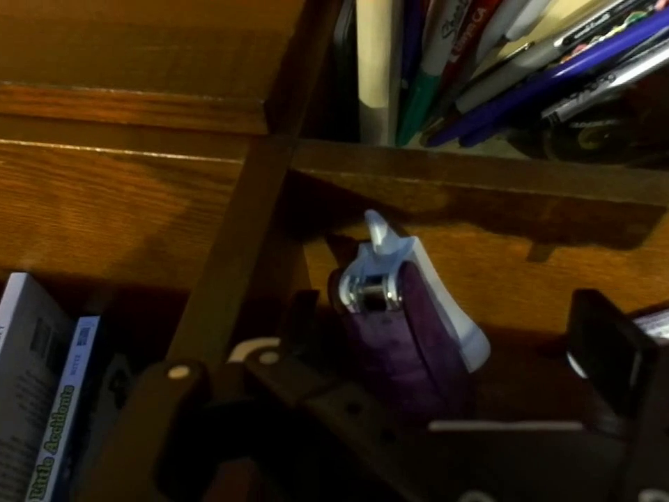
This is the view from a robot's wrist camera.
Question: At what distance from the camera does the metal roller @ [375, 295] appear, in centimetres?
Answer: 18 cm

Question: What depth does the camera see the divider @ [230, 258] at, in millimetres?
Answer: 153 mm

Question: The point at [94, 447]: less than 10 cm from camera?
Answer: no

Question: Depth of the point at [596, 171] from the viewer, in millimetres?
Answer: 167 mm

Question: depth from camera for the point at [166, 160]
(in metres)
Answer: 0.19 m

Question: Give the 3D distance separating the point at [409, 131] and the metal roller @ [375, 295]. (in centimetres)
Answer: 13 cm

